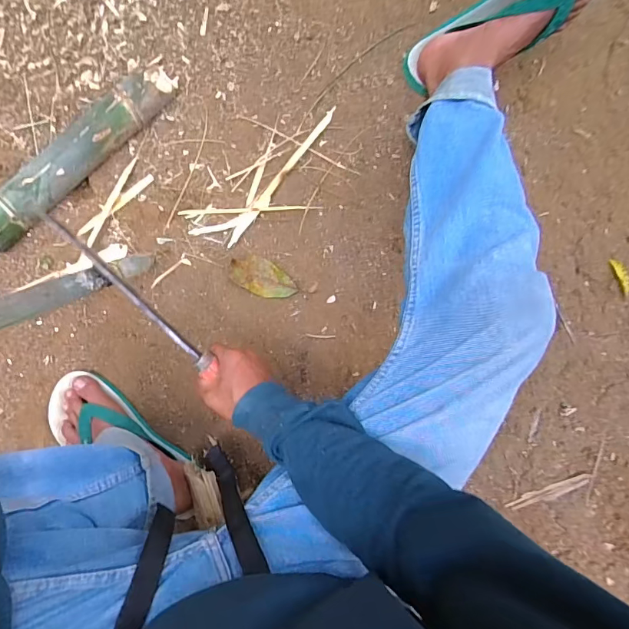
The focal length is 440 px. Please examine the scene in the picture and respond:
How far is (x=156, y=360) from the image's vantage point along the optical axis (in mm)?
622

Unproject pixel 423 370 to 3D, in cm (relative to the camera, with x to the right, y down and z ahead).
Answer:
(11.0, 5.9, 46.5)

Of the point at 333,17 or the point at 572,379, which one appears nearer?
the point at 333,17

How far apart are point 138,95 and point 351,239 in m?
0.364

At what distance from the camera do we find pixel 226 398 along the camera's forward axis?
479 mm

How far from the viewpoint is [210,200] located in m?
0.644

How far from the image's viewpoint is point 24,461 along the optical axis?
40.5 cm

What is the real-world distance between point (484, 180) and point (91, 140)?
0.505 m

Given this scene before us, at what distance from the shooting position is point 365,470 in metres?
0.409

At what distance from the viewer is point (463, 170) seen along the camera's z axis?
555 millimetres

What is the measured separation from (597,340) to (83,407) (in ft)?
2.686

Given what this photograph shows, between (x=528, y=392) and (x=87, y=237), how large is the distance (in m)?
0.726

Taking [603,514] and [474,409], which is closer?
[474,409]

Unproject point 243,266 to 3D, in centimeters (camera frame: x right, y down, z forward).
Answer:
(-10.9, -7.0, 65.0)

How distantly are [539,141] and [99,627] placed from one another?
890mm

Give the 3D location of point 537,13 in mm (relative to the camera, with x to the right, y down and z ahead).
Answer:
(278, -379, 611)

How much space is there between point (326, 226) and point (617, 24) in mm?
610

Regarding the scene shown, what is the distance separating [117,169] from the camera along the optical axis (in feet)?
2.031

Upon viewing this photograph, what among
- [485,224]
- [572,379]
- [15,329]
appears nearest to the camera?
[485,224]

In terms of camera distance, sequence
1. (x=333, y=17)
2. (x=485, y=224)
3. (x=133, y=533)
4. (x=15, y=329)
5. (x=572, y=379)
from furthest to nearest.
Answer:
(x=572, y=379) → (x=333, y=17) → (x=15, y=329) → (x=485, y=224) → (x=133, y=533)

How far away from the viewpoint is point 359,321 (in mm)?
702

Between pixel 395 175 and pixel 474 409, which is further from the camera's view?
pixel 395 175

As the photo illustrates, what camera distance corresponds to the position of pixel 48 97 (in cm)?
59.8
